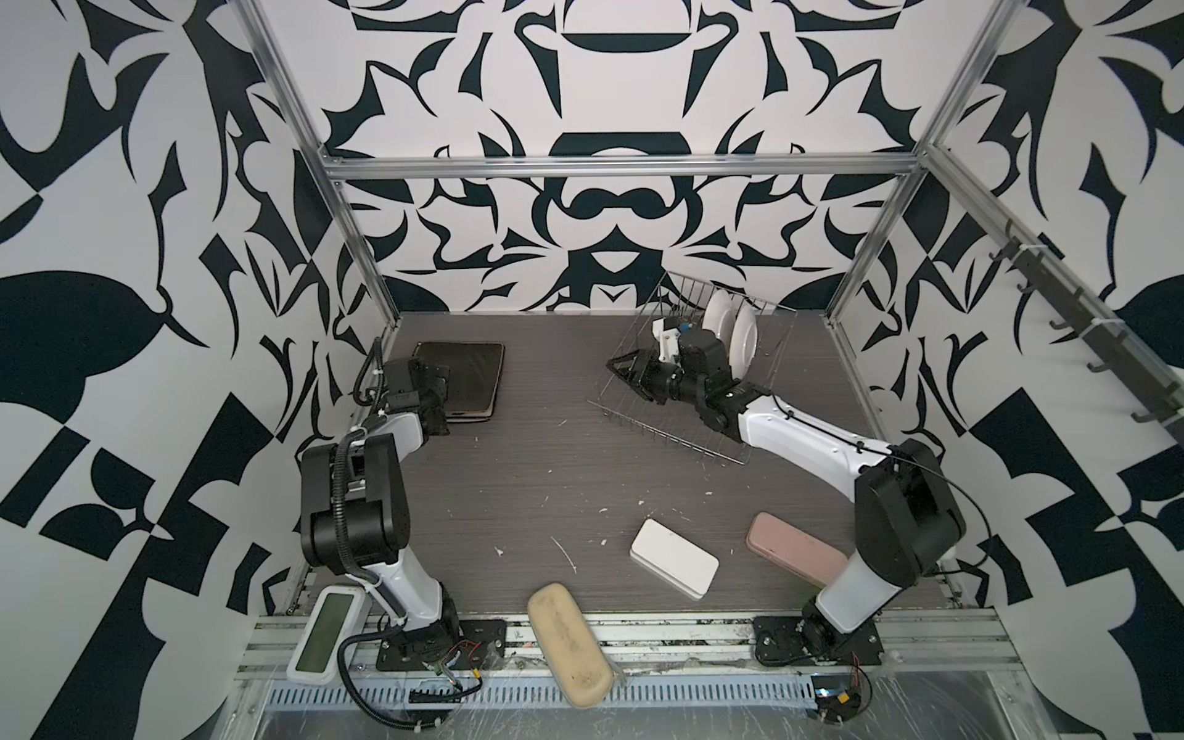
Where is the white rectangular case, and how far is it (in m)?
(682, 565), 0.792 m
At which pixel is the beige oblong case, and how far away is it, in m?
(578, 658), 0.707 m
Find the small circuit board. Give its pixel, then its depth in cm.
(838, 697), 71.3 cm
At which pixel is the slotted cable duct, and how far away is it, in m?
(786, 687), 0.719 m
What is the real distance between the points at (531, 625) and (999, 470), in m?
0.810
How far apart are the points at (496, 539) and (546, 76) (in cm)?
85.4
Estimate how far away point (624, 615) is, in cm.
78.7
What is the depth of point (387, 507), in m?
0.490
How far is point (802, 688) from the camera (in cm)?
71.8
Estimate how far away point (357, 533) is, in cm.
47.8
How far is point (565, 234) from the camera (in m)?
1.111
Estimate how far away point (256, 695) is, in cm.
71.2
